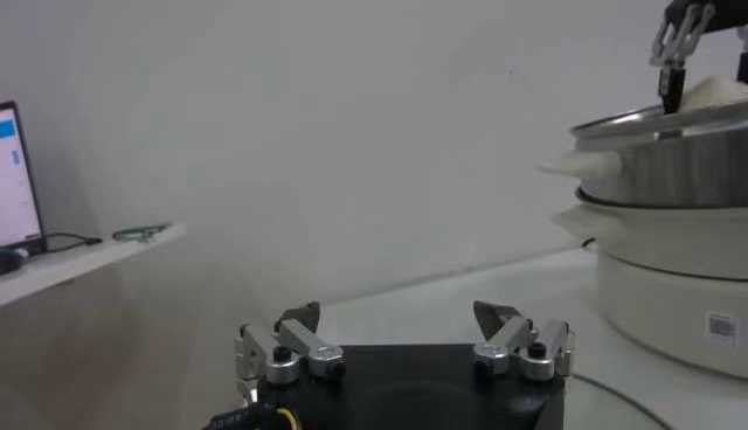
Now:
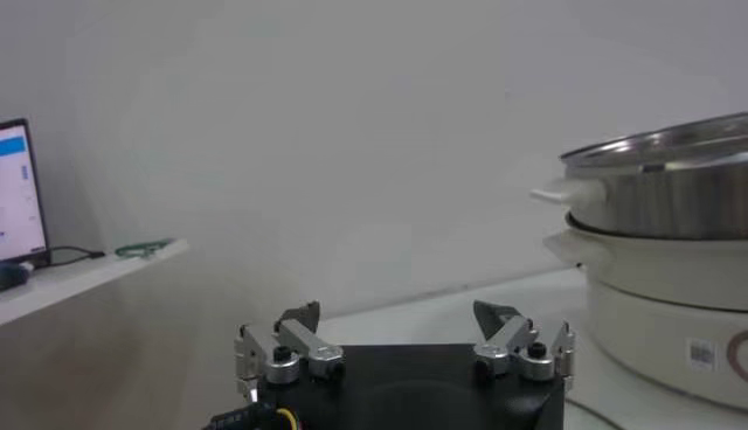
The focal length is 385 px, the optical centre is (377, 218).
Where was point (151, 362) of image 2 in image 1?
[152, 350]
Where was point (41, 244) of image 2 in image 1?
[36, 231]
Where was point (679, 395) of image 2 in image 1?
[696, 371]
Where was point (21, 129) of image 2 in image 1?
[10, 112]
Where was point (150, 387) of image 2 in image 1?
[151, 375]
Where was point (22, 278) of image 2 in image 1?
[16, 264]
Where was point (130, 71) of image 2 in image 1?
[122, 53]
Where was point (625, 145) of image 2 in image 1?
[636, 119]
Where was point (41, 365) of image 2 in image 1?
[41, 354]
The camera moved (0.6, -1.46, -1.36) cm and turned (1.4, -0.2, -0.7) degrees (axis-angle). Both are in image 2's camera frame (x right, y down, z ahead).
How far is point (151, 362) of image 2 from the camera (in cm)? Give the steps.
Same point in image 1: (152, 350)
Lens distortion: small
With the camera's turn undone = (152, 350) rotated by (-1.4, 0.2, 0.7) degrees = (150, 358)
Disparity in y = 358 - 362 = -4 px, too small to triangulate
Depth by eye ≈ 78.4 cm
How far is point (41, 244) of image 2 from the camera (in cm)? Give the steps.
Same point in image 1: (36, 231)
Lens distortion: small
With the camera's turn undone = (36, 231) rotated by (-1.4, 0.2, 0.7) degrees = (38, 236)
Disparity in y = 236 - 244 = -8 px, too small to triangulate
Depth by eye ≈ 64.5 cm
